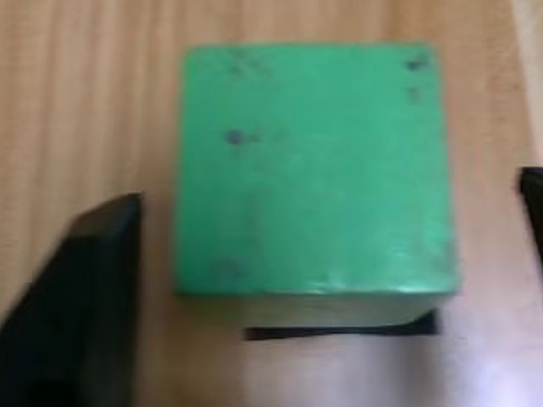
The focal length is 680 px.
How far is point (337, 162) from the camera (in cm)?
11.0
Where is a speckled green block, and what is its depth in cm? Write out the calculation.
Pixel: (312, 215)
Endpoints: (179, 185), (448, 185)
Size in pixels = 448 - 179 = 269 px
True size: about 4.4 cm
Distance = focal length * true size / size in pixels = 680 * 4.4 / 269 = 11.1 cm
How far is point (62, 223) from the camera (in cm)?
18.4
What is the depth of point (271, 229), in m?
0.11
